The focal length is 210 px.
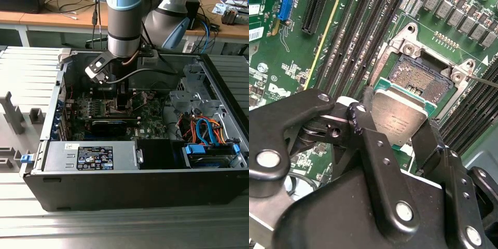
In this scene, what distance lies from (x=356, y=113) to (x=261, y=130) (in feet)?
0.151

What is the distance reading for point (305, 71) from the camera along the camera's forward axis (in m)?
0.173

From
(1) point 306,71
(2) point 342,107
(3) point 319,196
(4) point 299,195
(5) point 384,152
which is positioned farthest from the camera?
(4) point 299,195

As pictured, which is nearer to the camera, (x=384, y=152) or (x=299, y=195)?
(x=384, y=152)

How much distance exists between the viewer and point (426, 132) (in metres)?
0.141

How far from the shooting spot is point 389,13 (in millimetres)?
145

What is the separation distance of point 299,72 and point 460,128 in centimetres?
15.4

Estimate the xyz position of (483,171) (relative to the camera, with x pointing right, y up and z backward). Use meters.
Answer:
(0.062, -0.027, -0.113)

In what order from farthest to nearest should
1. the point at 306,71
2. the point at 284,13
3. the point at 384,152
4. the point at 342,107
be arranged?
the point at 306,71 → the point at 284,13 → the point at 342,107 → the point at 384,152

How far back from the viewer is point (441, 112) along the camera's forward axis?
0.609 ft

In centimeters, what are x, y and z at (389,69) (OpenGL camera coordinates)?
(1.3, 4.5, -16.7)

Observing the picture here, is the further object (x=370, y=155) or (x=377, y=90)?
(x=377, y=90)

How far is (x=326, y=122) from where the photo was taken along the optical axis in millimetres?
103

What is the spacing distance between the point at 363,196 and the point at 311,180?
17.7cm

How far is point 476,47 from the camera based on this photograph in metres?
0.155

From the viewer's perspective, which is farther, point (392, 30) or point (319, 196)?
point (392, 30)

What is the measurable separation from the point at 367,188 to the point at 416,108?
0.083 m

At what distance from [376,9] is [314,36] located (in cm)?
5.2

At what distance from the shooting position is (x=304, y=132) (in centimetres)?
10.0

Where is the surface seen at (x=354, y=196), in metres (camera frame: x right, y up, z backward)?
(-0.006, -0.023, -0.066)

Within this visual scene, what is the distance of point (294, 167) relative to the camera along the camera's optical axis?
0.762 ft

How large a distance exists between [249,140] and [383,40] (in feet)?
0.403

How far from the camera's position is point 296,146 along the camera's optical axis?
9.9 cm
